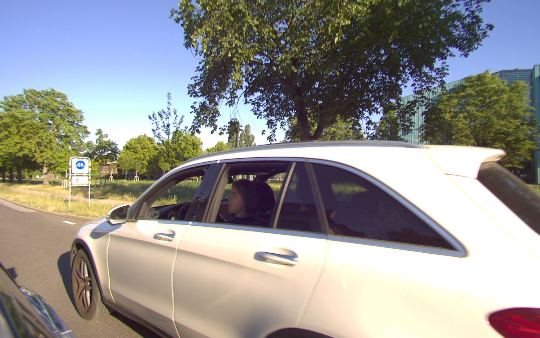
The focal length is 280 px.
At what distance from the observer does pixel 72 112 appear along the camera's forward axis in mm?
36490

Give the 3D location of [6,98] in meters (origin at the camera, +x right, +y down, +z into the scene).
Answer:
(-30.39, -7.88, 32.86)

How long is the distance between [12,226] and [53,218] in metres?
1.22

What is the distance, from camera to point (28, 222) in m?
8.89

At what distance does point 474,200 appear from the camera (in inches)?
80.8

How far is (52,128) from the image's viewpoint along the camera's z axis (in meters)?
36.0

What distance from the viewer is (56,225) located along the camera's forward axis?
26.7 feet

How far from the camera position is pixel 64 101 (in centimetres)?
3671

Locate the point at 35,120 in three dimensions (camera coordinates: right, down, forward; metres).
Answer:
(-27.97, -5.67, 34.14)

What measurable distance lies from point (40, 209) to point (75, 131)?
31.4 meters

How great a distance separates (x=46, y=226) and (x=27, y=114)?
33.5 metres

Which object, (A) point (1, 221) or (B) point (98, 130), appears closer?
(A) point (1, 221)

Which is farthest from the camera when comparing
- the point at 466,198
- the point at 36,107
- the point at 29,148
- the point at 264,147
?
the point at 36,107

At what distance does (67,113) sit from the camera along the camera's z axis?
35541 mm

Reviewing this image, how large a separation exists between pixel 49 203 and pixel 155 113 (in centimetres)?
678

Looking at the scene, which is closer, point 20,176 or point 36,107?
point 36,107

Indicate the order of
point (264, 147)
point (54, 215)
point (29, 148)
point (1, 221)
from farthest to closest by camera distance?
1. point (29, 148)
2. point (54, 215)
3. point (1, 221)
4. point (264, 147)

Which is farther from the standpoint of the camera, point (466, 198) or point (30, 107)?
point (30, 107)

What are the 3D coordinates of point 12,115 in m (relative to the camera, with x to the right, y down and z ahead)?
(-29.32, -5.85, 32.52)

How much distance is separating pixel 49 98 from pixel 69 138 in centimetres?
562

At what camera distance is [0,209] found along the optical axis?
12.6 metres

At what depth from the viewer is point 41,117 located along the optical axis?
33.3 m

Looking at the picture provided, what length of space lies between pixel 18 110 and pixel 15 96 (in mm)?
1713
